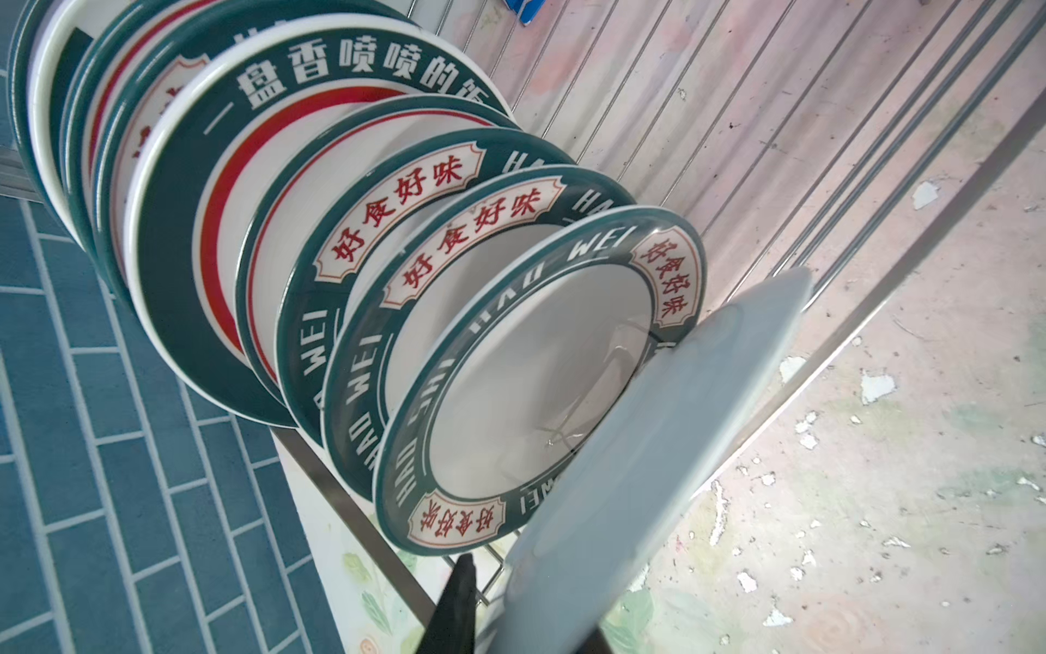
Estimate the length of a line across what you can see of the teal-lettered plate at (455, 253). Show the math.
Physical size: about 12.8 cm
Edge pixels: (323, 441), (569, 165)
Size in the image = sqrt((569 - 323)^2 + (441 - 165)^2) = 370 px
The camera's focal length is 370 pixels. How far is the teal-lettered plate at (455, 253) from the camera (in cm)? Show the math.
Depth = focal length * physical size / size in the image = 370 * 12.8 / 370 = 12.8 cm
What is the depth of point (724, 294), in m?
0.23
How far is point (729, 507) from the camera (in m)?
0.23
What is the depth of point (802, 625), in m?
0.22
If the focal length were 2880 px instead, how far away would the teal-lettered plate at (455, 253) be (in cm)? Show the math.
Depth = focal length * physical size / size in the image = 2880 * 12.8 / 370 = 99.6 cm
